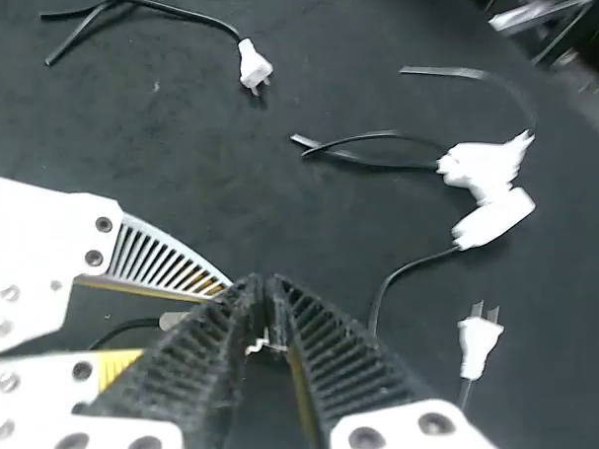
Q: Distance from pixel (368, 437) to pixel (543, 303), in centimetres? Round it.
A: 33 cm
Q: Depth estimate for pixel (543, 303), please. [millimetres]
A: 354 mm
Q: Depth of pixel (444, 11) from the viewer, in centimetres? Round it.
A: 43 cm
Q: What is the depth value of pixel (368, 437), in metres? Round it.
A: 0.08 m
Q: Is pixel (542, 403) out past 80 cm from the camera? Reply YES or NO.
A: NO
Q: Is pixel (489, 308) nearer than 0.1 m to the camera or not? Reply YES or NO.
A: NO
